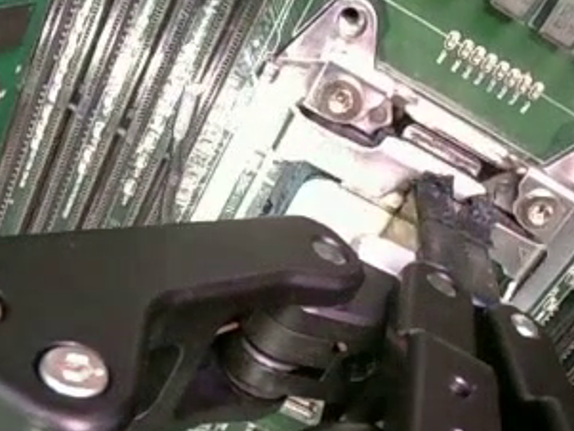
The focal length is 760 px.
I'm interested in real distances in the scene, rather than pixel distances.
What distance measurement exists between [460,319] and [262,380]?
0.030m

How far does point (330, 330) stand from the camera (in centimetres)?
10.9

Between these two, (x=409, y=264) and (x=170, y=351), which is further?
(x=409, y=264)

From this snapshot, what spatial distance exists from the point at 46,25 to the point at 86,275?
0.077 meters

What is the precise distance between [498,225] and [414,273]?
4.1cm

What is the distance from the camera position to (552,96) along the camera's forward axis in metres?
0.145

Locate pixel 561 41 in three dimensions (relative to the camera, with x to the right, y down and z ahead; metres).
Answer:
(0.049, -0.031, 0.134)

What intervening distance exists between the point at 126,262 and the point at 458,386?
0.042m

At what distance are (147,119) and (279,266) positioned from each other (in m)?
0.064

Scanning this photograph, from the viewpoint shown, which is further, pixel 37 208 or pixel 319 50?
pixel 37 208

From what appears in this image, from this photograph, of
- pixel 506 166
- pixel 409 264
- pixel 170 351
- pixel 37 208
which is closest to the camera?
pixel 170 351

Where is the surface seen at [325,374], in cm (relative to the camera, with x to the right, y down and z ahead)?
(0.6, 2.4, 11.1)

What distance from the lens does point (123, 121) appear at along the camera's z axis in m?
0.157

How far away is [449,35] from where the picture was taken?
143mm

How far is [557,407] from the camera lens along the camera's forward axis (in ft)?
0.312

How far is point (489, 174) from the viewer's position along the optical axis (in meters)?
0.151

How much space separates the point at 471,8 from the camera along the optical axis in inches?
5.53

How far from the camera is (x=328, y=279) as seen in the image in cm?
10.7

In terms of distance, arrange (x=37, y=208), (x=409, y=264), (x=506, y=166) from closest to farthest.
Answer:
1. (x=409, y=264)
2. (x=506, y=166)
3. (x=37, y=208)

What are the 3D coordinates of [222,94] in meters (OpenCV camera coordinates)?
(-0.012, -0.023, 0.152)

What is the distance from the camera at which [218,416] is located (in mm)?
106

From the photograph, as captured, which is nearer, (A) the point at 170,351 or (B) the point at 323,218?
(A) the point at 170,351

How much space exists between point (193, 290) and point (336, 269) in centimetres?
2.6
